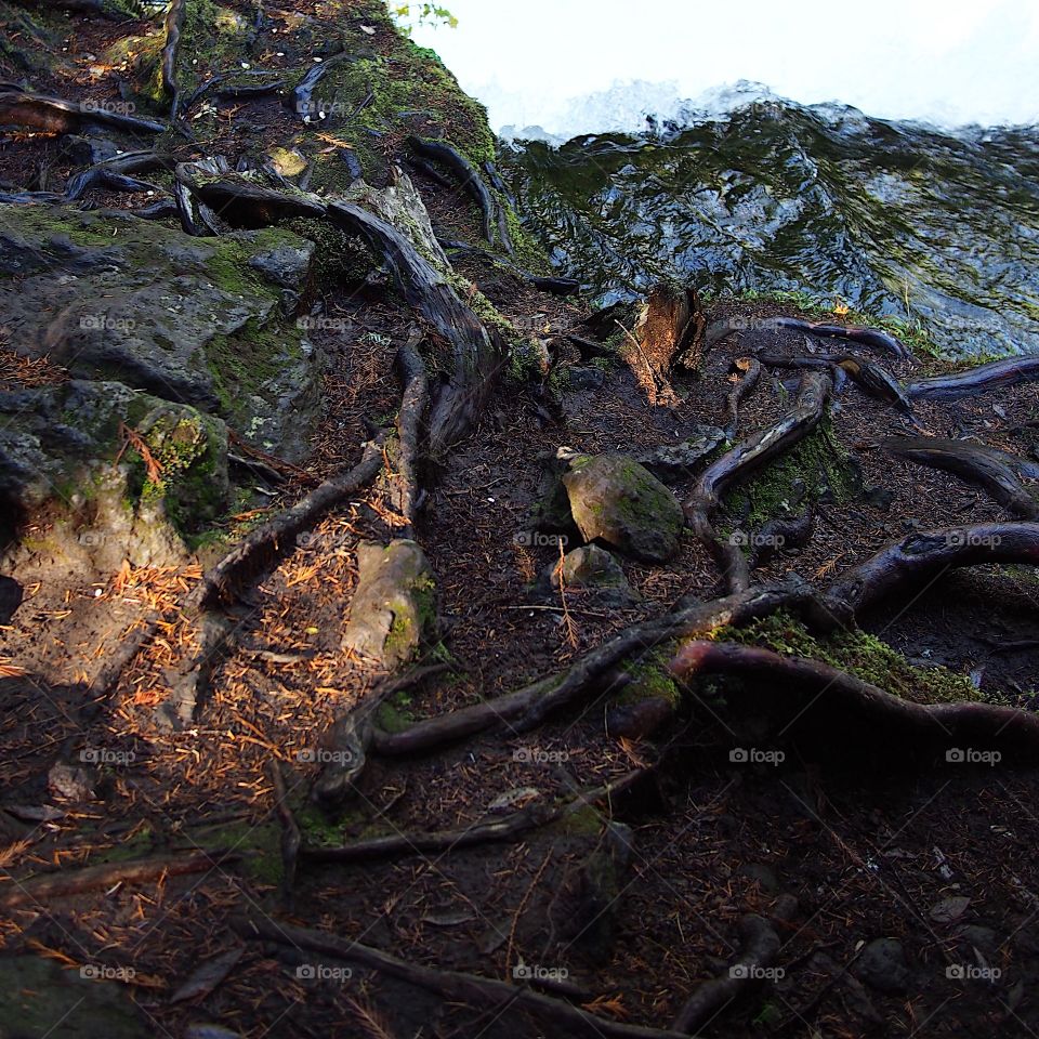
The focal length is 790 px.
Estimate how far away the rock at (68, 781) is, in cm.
352.5
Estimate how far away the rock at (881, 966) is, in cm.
376.0
